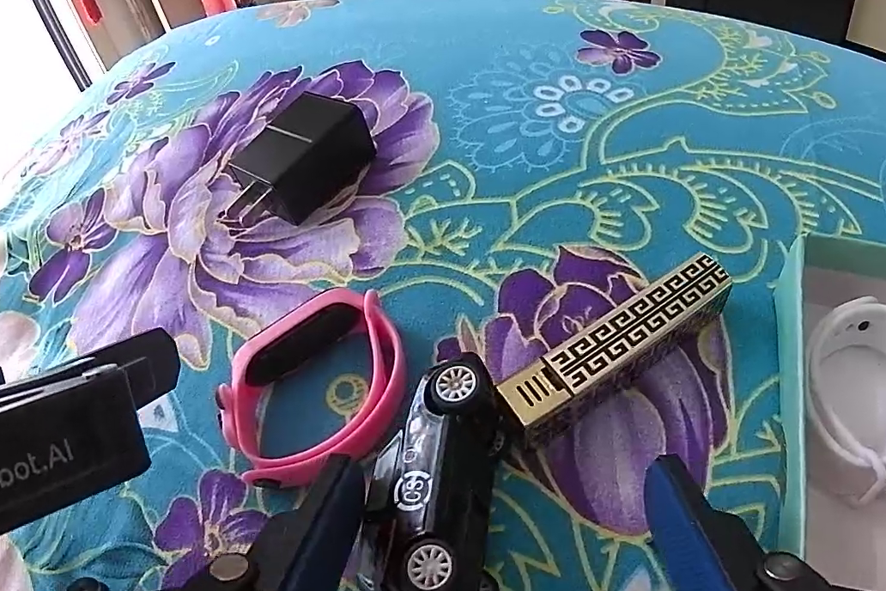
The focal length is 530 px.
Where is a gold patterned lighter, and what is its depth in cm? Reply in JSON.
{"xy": [595, 362], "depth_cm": 13.7}
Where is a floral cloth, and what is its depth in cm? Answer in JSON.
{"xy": [567, 146], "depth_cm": 20.5}
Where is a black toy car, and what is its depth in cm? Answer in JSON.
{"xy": [423, 538], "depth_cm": 10.3}
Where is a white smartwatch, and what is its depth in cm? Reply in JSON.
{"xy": [862, 472], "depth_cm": 10.6}
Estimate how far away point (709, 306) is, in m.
0.149
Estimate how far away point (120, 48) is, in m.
1.005
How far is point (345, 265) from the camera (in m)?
0.184
